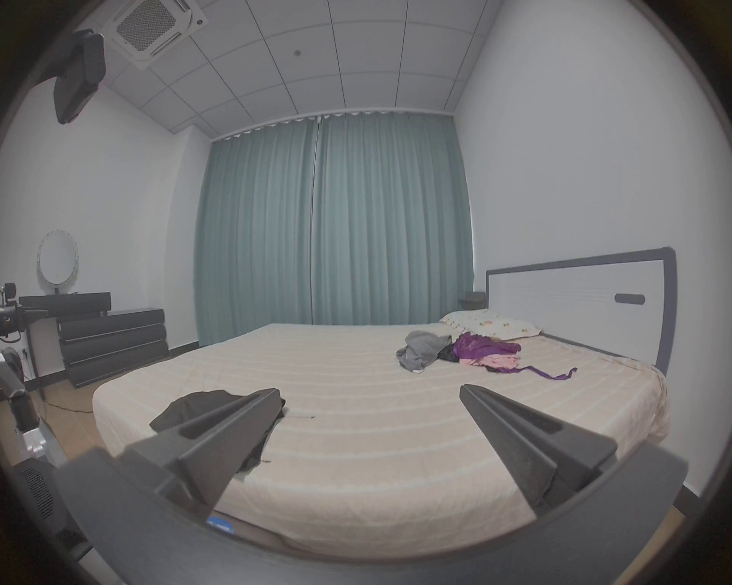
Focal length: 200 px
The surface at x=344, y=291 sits 6.5 feet from the camera.
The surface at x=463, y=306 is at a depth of 6.3 feet.
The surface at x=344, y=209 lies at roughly 6.4 feet from the camera.
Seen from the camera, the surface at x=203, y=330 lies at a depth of 6.8 feet.
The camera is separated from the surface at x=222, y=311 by 6.7 feet.
